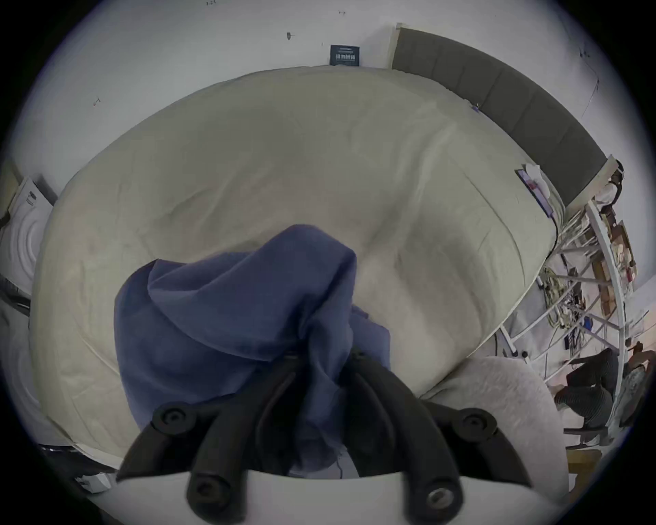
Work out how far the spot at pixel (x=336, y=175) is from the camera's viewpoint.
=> Looks like 23 centimetres.
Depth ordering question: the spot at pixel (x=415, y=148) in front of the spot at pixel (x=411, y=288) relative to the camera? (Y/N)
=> N
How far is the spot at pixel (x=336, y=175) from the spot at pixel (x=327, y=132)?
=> That's roughly 11 centimetres.
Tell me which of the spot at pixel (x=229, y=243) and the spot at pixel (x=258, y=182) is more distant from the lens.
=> the spot at pixel (x=258, y=182)
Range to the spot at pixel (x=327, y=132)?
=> Approximately 27 centimetres.
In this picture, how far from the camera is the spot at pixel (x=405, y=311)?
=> Its depth is about 17 centimetres.
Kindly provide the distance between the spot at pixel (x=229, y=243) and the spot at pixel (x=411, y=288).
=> Somewhere around 19 centimetres.
